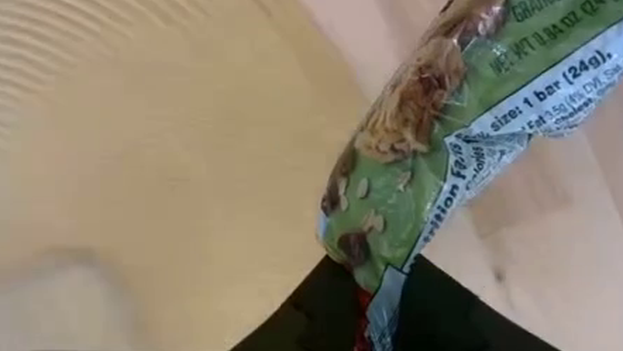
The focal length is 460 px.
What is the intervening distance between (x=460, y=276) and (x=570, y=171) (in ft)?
0.17

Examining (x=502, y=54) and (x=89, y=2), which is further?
(x=89, y=2)

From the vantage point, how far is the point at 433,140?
3.43 inches

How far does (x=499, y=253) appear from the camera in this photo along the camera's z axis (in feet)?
0.54

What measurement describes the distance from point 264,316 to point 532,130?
120mm

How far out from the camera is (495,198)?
6.42 inches

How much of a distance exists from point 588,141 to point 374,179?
0.11 meters

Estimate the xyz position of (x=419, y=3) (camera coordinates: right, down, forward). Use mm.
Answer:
(37, -60, 159)

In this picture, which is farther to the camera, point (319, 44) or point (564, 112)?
point (319, 44)

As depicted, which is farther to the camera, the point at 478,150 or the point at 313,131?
the point at 313,131

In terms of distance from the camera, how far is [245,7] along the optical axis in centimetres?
16.5

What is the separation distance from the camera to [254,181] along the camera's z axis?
16.9 centimetres

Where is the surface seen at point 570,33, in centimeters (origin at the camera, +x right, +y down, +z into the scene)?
(4.8, -2.7, 8.6)

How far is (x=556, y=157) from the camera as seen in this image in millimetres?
160

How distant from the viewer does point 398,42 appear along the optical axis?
0.16m

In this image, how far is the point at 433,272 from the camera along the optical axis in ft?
0.28

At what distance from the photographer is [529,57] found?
0.09m

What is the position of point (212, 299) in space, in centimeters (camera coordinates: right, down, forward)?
(-3.8, 4.8, 17.4)

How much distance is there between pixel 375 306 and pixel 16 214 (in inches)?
6.41

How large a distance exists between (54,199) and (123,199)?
0.03 meters
